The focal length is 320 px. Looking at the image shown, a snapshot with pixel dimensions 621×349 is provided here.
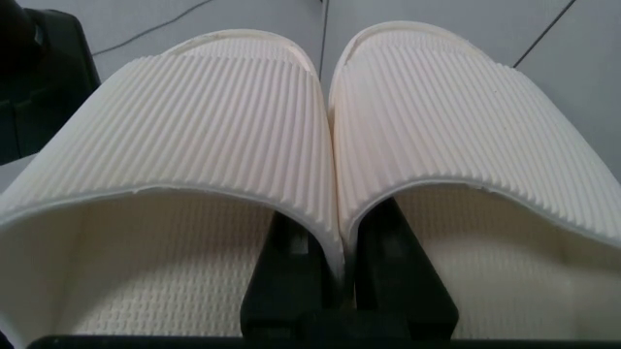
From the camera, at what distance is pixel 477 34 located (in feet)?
0.943

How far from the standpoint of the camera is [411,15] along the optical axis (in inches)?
14.01

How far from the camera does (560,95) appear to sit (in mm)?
243
